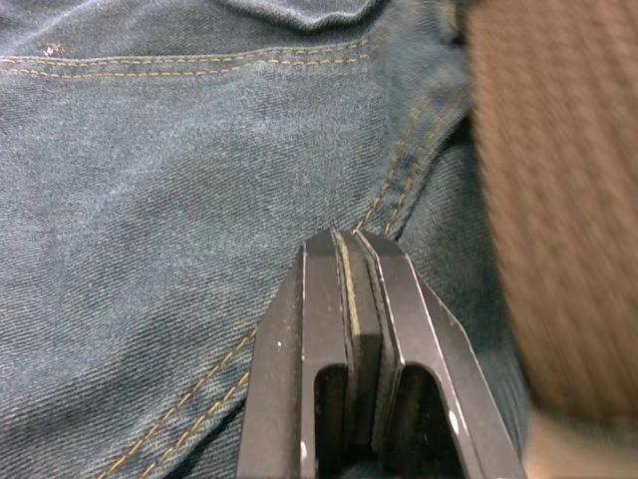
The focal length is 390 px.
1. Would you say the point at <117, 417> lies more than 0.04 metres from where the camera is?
Yes
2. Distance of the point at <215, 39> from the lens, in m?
About 0.146 metres
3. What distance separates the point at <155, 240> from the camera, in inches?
About 4.1 inches
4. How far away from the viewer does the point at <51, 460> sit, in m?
About 0.076 metres
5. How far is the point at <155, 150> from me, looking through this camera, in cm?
About 12.2 centimetres
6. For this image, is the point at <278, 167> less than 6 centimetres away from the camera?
No
